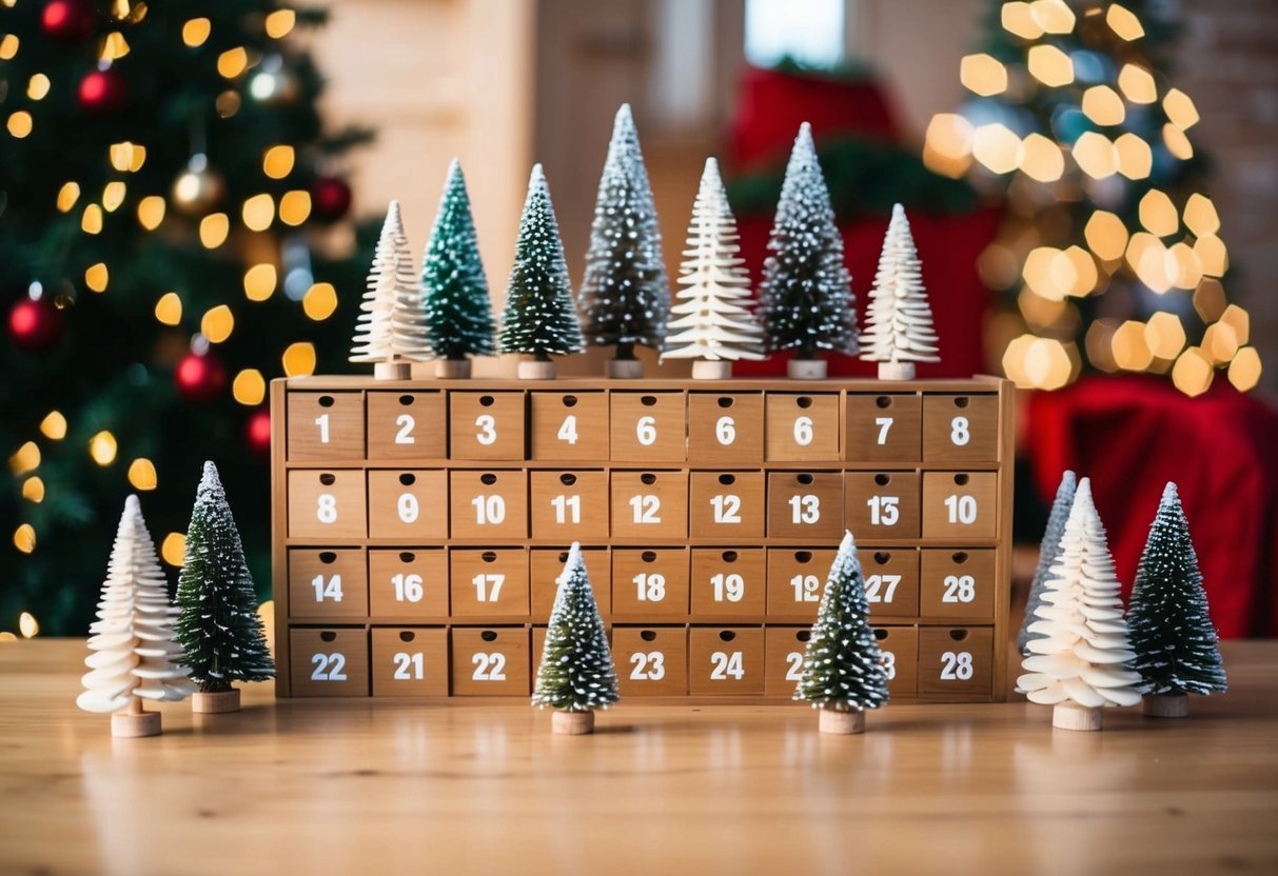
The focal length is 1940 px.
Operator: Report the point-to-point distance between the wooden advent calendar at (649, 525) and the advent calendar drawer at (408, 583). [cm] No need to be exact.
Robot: It's about 14 cm.
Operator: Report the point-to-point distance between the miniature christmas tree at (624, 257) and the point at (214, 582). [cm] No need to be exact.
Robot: It's about 30 cm.
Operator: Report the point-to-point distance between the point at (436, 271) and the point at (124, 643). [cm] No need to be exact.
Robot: It's about 27 cm.
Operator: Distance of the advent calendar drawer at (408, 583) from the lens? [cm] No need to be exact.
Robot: It's roughly 110 cm from the lens.
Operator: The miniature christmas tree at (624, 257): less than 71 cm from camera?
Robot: no
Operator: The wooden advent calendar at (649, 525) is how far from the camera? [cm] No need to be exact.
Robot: 110 cm from the camera.
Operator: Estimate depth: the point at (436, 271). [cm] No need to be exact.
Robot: Maybe 112 cm.
